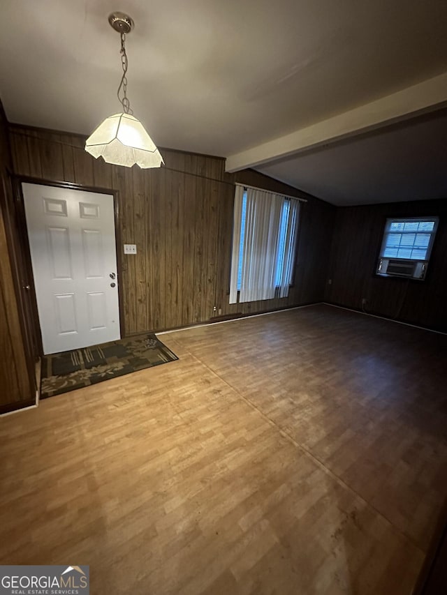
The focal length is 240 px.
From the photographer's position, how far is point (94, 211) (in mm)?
2881

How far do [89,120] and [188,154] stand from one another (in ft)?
4.38

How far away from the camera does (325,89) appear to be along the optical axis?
1854 millimetres

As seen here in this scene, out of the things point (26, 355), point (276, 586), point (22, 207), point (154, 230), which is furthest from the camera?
point (154, 230)

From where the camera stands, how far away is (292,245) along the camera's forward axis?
16.5ft

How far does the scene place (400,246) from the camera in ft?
16.0

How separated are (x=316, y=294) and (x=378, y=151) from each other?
12.0 feet

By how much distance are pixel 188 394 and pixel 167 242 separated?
2144 mm

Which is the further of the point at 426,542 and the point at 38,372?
the point at 38,372

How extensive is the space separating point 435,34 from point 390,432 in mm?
2642

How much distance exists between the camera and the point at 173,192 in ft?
11.0

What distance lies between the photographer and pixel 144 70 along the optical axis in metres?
1.69

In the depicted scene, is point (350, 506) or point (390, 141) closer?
point (350, 506)

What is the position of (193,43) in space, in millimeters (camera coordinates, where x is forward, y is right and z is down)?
(1466, -187, -1563)

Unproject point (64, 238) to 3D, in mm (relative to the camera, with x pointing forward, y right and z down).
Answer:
(2758, -1838, -687)

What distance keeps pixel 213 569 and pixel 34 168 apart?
3.52 m

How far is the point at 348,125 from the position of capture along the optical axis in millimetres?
2174

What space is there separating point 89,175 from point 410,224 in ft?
18.3

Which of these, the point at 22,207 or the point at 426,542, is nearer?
the point at 426,542

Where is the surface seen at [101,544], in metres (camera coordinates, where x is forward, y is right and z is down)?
(1.14, -0.58, 1.18)

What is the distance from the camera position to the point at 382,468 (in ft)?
5.33

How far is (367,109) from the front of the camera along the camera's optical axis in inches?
80.2

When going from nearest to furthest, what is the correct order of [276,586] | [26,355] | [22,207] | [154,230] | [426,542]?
[276,586]
[426,542]
[26,355]
[22,207]
[154,230]
